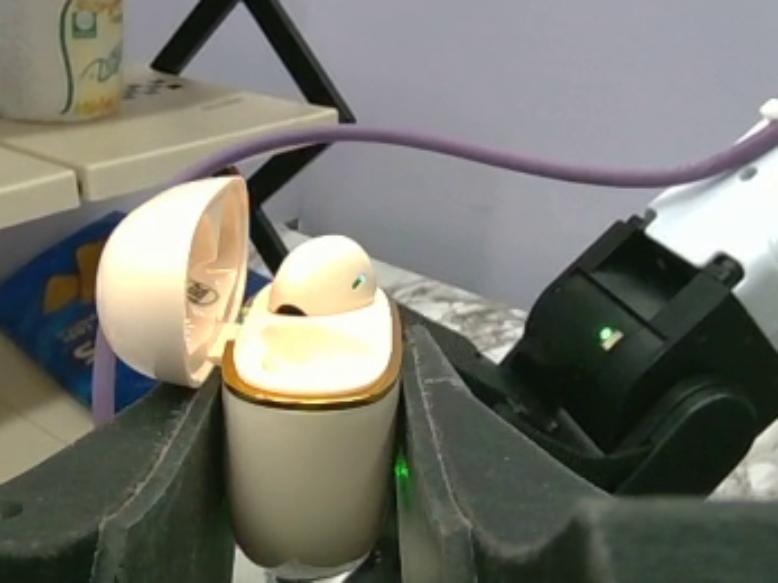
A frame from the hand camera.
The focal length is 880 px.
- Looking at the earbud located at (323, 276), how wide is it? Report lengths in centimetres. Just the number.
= 1.4
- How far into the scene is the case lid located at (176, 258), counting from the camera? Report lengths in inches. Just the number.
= 4.2
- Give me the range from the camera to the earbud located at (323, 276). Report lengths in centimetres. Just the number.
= 12.7
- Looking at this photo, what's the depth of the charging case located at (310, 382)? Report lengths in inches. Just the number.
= 4.1
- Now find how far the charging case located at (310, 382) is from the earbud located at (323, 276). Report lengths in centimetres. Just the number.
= 2.6
